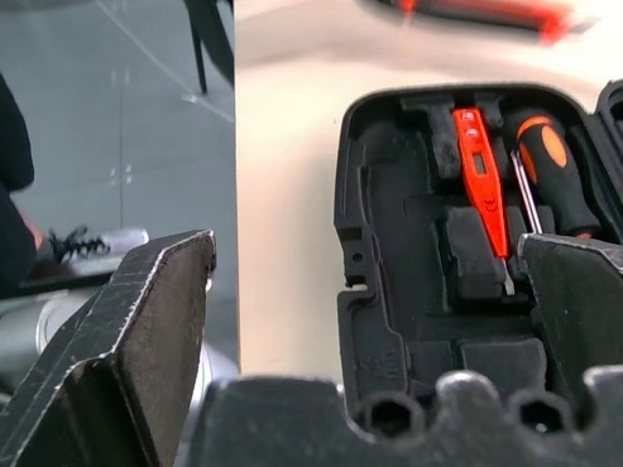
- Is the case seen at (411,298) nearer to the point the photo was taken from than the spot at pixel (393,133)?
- yes
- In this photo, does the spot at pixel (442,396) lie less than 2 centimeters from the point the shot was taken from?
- no
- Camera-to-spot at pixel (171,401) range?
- Roughly 7.4 centimeters.
